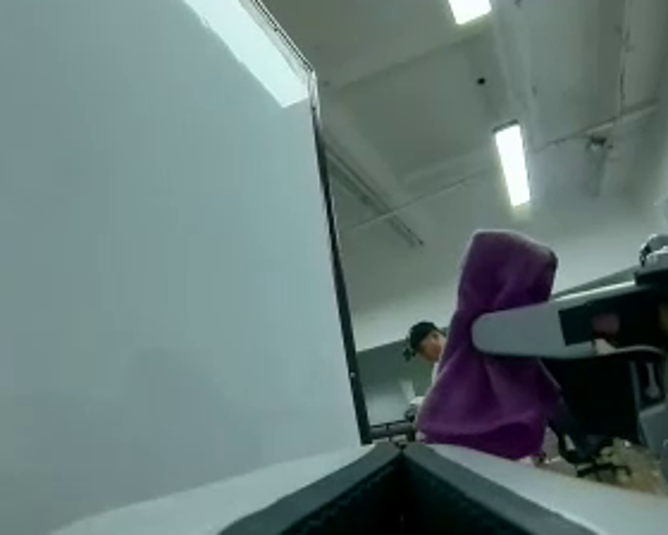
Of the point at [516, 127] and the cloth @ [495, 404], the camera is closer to the cloth @ [495, 404].
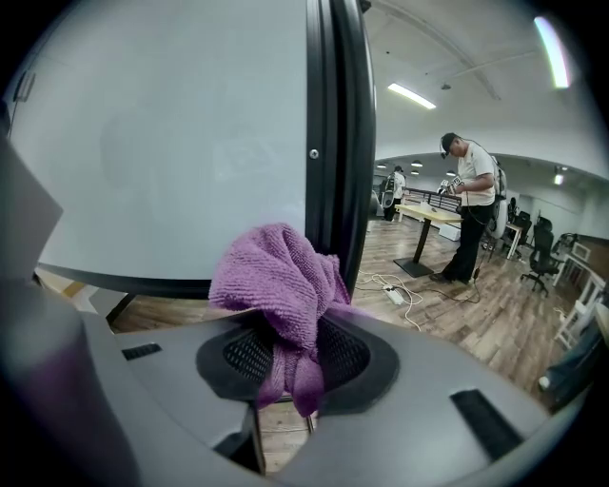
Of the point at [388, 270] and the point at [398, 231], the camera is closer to the point at [388, 270].
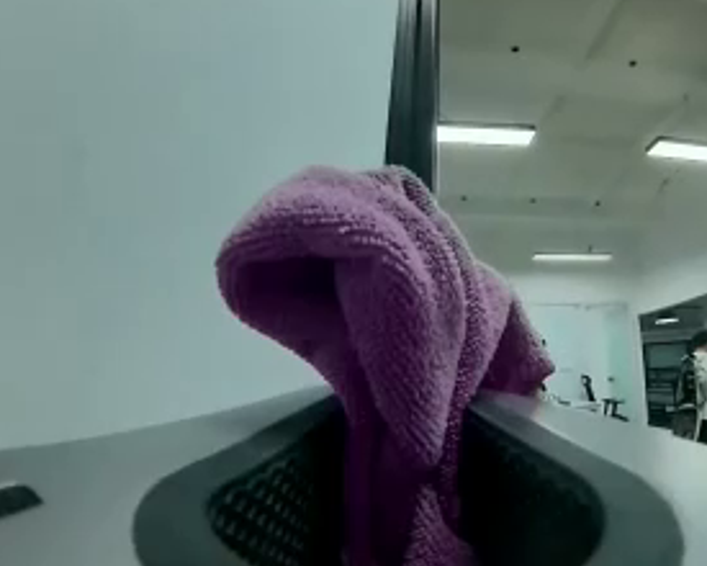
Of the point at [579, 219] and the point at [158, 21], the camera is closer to the point at [158, 21].
